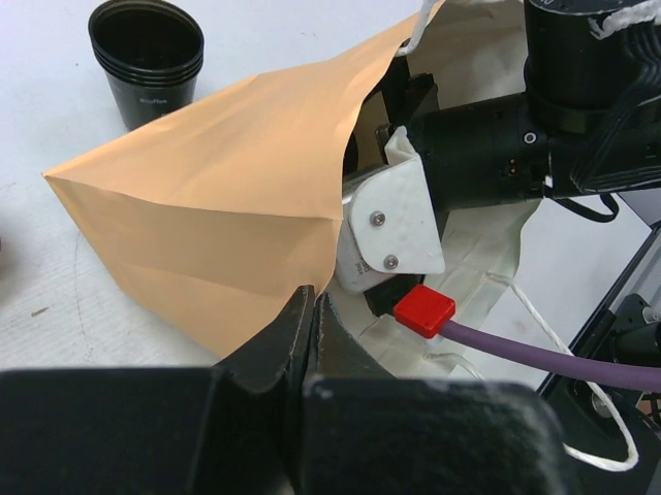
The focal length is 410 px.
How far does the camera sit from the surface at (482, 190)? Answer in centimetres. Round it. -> 20 cm
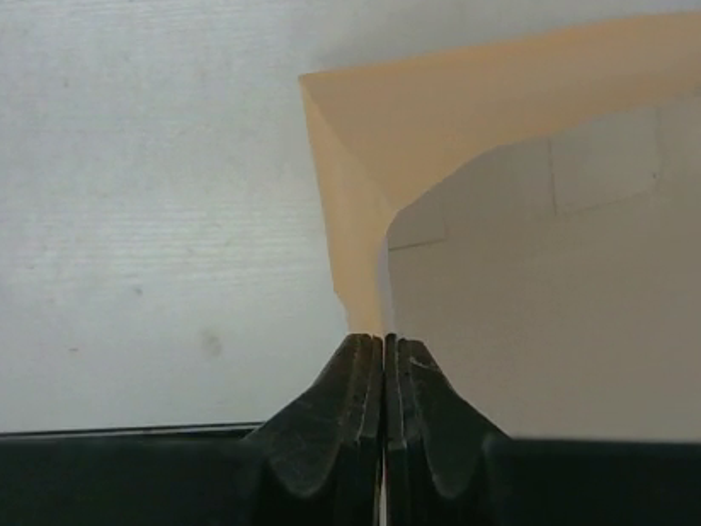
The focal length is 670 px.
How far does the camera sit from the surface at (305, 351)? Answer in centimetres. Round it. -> 45 cm
